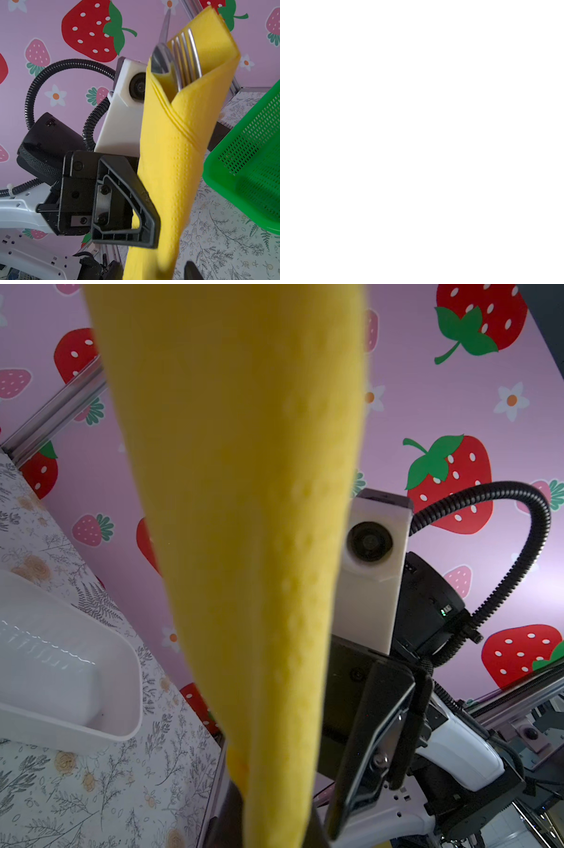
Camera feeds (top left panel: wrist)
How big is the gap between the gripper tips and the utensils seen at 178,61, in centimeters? 9.8
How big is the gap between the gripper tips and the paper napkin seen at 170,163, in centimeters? 5.2
